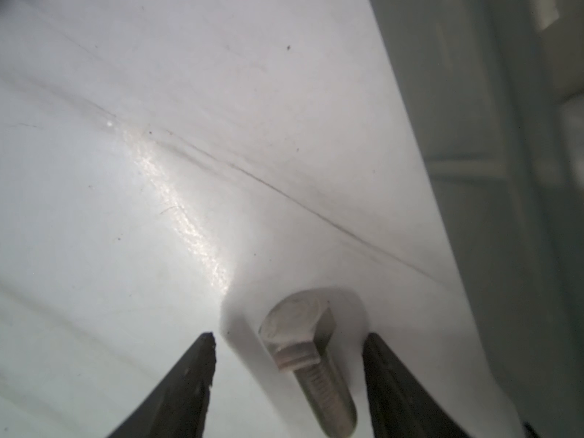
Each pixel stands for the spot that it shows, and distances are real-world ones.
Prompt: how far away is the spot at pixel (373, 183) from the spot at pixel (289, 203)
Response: 3.1 cm or so.

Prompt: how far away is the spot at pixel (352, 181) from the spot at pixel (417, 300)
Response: 5.0 cm or so.

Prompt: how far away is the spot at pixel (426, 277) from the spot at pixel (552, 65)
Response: 7.4 cm or so.

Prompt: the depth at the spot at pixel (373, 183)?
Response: Roughly 8.8 cm.

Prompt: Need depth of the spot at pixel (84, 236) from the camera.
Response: Around 10.1 cm.

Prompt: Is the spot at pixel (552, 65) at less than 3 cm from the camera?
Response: No.

